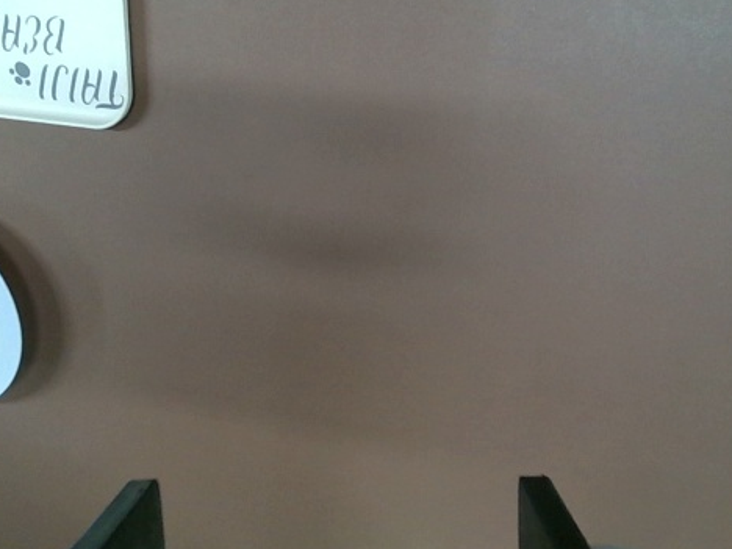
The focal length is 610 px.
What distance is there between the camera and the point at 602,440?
20.13 inches

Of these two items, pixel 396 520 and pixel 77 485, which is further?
pixel 77 485

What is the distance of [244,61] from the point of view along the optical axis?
47.2cm

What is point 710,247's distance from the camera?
439mm

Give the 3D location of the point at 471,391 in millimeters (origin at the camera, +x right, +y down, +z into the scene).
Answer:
(92, 101, 523)

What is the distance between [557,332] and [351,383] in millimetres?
186

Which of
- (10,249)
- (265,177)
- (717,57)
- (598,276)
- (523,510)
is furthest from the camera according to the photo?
(10,249)

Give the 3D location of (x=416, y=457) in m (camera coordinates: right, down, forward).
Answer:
(0.047, 0.169, 0.559)

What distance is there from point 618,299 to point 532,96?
17.1 centimetres

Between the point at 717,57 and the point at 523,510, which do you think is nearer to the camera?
the point at 523,510

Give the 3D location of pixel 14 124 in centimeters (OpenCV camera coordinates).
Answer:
(-30.9, -13.3, 53.7)

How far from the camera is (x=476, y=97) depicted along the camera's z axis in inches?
17.39

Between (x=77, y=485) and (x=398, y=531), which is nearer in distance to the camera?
(x=398, y=531)

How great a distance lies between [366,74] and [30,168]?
32.1 centimetres

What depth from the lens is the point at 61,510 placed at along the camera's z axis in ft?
2.271

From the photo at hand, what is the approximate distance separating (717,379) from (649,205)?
0.154 metres

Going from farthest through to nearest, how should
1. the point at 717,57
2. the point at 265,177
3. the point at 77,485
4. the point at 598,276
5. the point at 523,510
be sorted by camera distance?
1. the point at 77,485
2. the point at 265,177
3. the point at 598,276
4. the point at 717,57
5. the point at 523,510

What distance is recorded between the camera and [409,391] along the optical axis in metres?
0.537

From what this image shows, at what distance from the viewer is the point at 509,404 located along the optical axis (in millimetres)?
519

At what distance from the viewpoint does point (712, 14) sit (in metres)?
0.390

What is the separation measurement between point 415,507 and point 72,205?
0.423 m

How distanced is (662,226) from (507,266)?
0.386 ft

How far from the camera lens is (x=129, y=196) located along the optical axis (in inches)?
21.07
